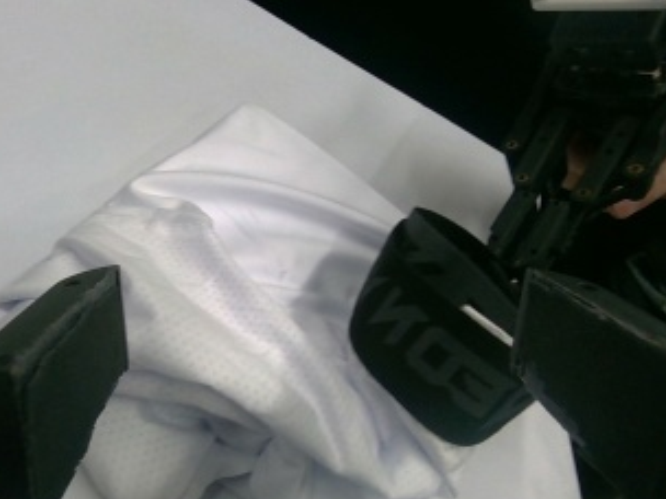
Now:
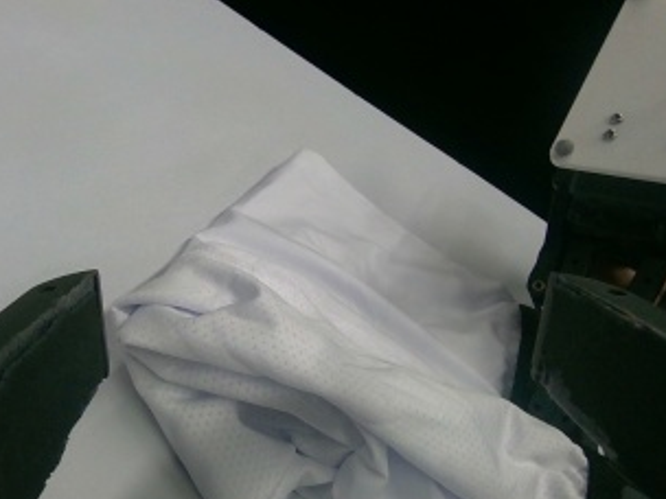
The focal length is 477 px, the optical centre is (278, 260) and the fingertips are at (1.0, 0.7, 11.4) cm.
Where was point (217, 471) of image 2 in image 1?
[118, 474]
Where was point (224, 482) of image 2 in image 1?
[126, 485]
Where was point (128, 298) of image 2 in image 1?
[8, 293]
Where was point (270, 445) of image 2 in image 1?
[181, 439]
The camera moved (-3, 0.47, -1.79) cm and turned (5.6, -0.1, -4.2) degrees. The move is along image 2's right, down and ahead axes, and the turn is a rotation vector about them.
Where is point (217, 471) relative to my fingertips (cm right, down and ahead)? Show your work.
Match in image 1: (118, 474)
Lens distortion: small
Without the rotation = (118, 474) rotated by (-5.6, 0.1, 4.2) degrees = (93, 519)
Shift in x = 93 - 217 = -124 px
Pixels from centre = 93 - 278 = -185 px
Depth = (focal length × move right - pixels from centre × move ahead) / shift = (477 × (-3) - (-185) × (-1.79)) / (-124) = (-1431 - 331.15) / (-124) = -1762.15 / (-124) = 14.2 cm
Right of the camera = (x - centre x) × depth / focal length = (217 - 278) × 14.2 / 477 = -1.8 cm
Down from the camera = (y - centre y) × depth / focal length = (471 - 260) × 14.2 / 477 = 6.3 cm
From the fingertips = (right, down, depth) - fingertips = (-1.8, 6.3, 14.2) - (1.0, 0.7, 11.4) = (-2.8, 5.6, 2.8) cm
If I closed now, would that point be between the fingertips? no
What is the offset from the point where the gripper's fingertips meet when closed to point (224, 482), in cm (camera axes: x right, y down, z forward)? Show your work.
Match in image 1: (126, 485)
Lens distortion: small
Without the rotation = (126, 485) rotated by (-5.6, 0.1, 4.2) degrees = (100, 532)
Shift in x = 100 - 224 = -124 px
Pixels from centre = 100 - 278 = -178 px
Depth = (focal length × move right - pixels from centre × move ahead) / shift = (477 × (-3) - (-178) × (-1.79)) / (-124) = (-1431 - 318.62) / (-124) = -1749.62 / (-124) = 14.1 cm
Right of the camera = (x - centre x) × depth / focal length = (224 - 278) × 14.1 / 477 = -1.6 cm
Down from the camera = (y - centre y) × depth / focal length = (482 - 260) × 14.1 / 477 = 6.6 cm
From the fingertips = (right, down, depth) - fingertips = (-1.6, 6.6, 14.1) - (1.0, 0.7, 11.4) = (-2.6, 5.9, 2.7) cm
If I closed now, would that point be between the fingertips? no
